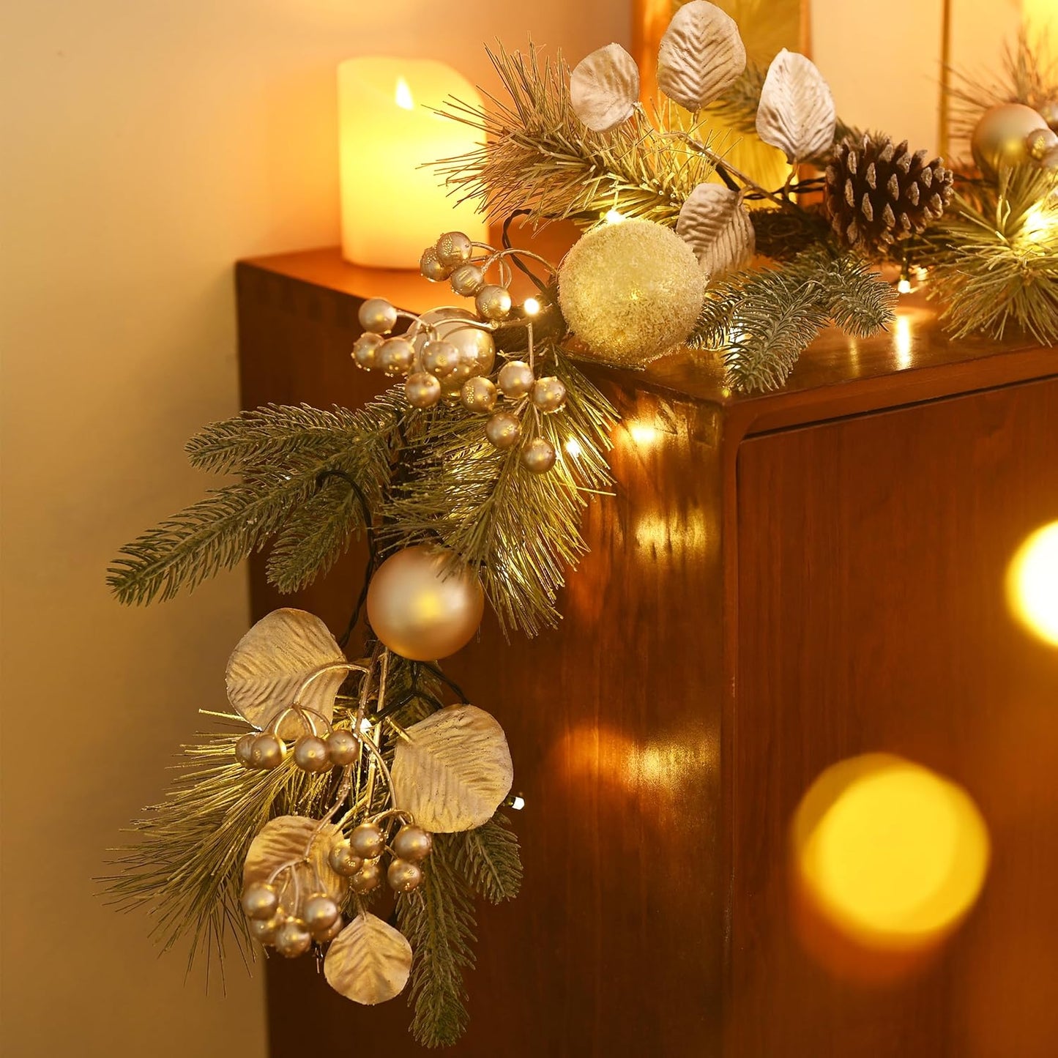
(1) The pinecone width? Answer in cm. Answer in JSON.
Solution: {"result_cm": 5.9}
(2) Teleop here, how wide is the white glittery ball ornament at <630, 291> so I can set the jaws? Answer in cm. Answer in JSON.
Solution: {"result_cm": 6.8}
(3) How wide does the hand have to open to take the flameless pillar candle? Answer in cm. Answer in JSON.
Solution: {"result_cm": 8.5}
(4) Which one is more distant from the lens: the artificial pine branch at <266, 497> or the flameless pillar candle? Answer in JSON.
Solution: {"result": "flameless pillar candle"}
